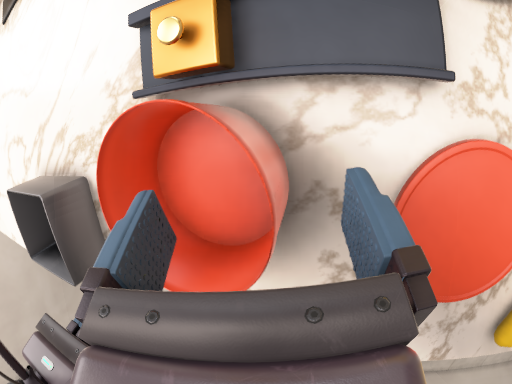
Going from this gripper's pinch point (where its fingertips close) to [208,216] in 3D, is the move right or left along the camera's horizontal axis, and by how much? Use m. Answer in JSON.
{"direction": "left", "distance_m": 0.042}

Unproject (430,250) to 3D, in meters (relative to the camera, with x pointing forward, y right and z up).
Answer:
(0.172, 0.142, -0.048)

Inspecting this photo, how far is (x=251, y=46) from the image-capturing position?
160 mm

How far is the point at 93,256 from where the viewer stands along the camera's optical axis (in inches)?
11.55

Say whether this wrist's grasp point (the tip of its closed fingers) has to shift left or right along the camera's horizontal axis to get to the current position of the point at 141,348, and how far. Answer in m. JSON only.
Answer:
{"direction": "left", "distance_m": 0.027}

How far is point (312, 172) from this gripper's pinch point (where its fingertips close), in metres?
0.080

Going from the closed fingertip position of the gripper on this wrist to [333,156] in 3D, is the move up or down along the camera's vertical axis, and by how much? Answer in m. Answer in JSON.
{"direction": "up", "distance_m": 0.034}

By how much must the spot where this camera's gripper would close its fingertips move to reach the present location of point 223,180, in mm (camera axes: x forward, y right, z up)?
(87, -25, 18)

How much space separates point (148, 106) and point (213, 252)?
0.142 m

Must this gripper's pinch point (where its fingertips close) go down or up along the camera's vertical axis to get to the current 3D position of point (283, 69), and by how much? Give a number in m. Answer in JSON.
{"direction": "up", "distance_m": 0.084}

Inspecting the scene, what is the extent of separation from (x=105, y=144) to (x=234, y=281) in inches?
5.48

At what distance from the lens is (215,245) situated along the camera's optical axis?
0.242m

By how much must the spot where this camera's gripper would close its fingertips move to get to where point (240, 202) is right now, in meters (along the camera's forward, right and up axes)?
(0.089, -0.011, -0.001)

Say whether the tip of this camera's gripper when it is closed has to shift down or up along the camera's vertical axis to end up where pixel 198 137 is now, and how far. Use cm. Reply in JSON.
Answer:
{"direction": "up", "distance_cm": 5.5}

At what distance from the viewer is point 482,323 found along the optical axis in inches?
7.04

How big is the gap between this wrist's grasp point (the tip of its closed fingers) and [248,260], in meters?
0.083

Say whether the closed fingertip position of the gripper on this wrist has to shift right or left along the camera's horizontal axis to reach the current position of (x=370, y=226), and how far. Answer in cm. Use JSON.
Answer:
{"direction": "right", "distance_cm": 4.4}

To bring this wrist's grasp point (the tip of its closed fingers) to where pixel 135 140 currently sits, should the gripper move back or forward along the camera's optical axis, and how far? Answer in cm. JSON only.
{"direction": "forward", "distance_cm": 5.9}

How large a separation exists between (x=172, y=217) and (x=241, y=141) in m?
0.150

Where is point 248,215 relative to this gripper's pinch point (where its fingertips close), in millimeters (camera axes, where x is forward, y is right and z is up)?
(91, -4, -12)
